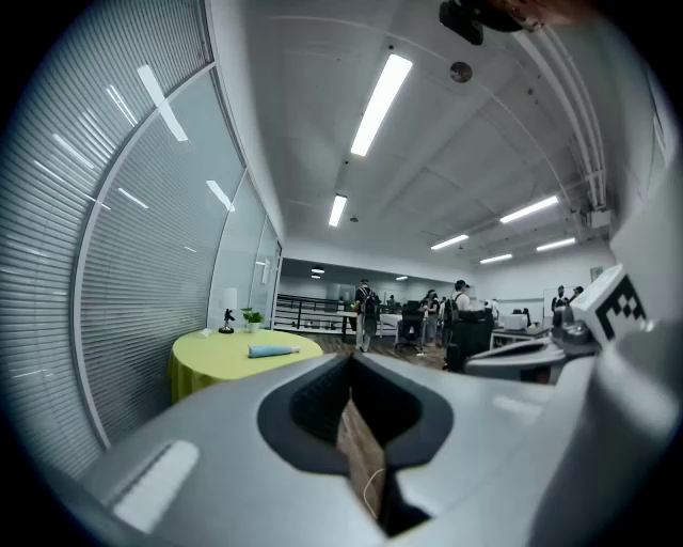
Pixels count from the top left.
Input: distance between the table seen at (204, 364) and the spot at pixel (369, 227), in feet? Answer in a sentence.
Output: From the table seen at (204, 364) to the spot at pixel (369, 227) it is 17.0 feet.
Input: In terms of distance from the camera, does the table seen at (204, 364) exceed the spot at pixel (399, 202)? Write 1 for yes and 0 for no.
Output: 0
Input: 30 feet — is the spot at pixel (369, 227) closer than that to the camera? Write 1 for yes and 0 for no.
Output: 1
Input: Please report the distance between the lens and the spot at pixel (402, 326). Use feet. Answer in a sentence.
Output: From the look of it, the spot at pixel (402, 326) is 11.7 feet from the camera.
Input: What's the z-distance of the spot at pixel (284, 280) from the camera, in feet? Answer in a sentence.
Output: Measured from the camera, the spot at pixel (284, 280) is 16.8 feet away.
